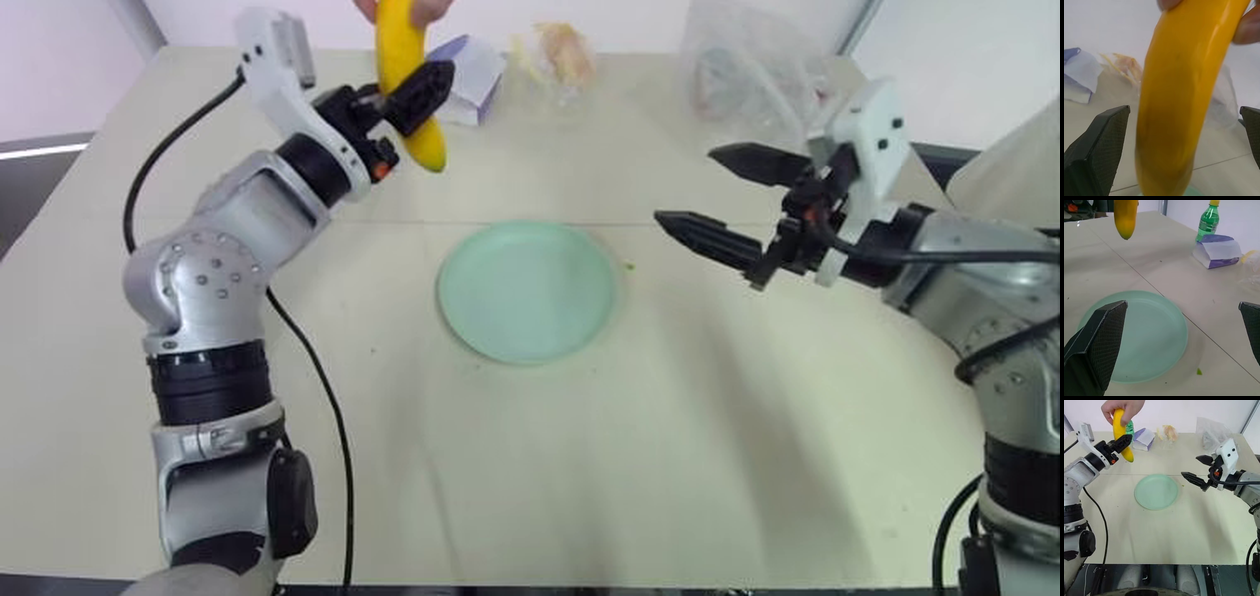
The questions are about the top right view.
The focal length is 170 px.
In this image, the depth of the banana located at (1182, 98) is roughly 6.6 cm.
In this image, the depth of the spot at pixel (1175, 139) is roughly 7.2 cm.
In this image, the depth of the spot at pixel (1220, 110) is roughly 54.4 cm.
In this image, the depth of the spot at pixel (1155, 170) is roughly 8.4 cm.
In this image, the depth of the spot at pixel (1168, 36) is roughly 6.8 cm.
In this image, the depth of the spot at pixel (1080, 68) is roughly 37.3 cm.
